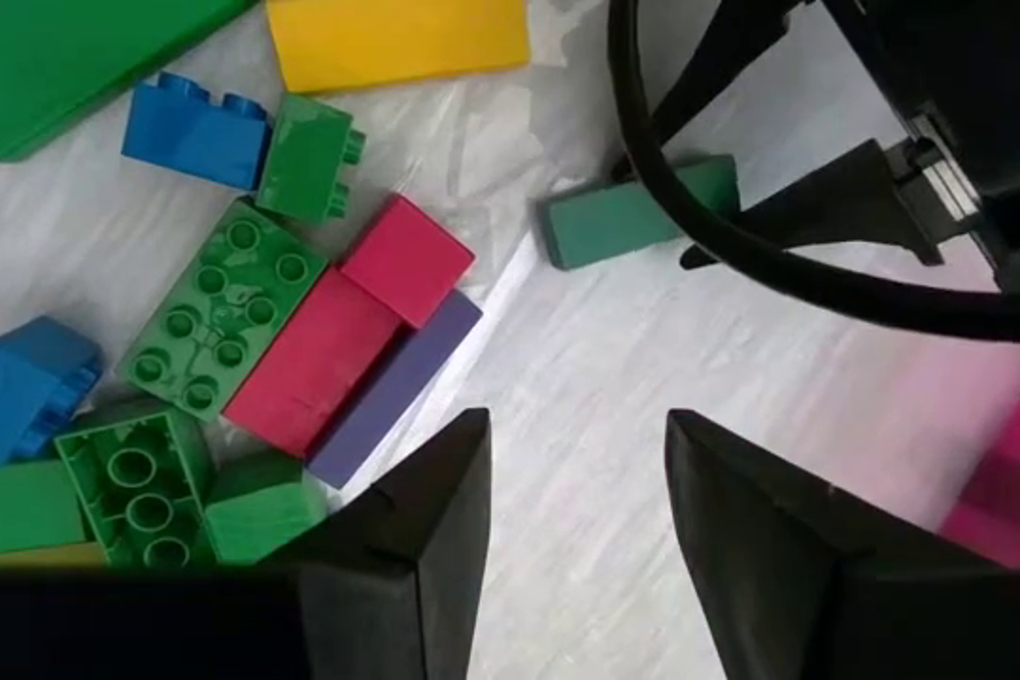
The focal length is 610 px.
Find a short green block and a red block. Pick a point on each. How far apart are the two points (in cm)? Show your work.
Short green block: at (214, 327), depth ≈ 18.3 cm
Red block: at (339, 331), depth ≈ 19.5 cm
Difference across the image ≈ 3.4 cm
Depth difference = 19.5 - 18.3 = 1.2 cm
Distance = √(difference across the image² + depth difference²) = √(3.4² + 1.2²) = 3.6 cm
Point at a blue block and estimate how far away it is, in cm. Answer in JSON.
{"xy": [33, 374], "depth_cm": 16.2}
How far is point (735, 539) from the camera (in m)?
0.078
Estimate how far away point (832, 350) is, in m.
0.273
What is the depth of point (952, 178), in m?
0.166
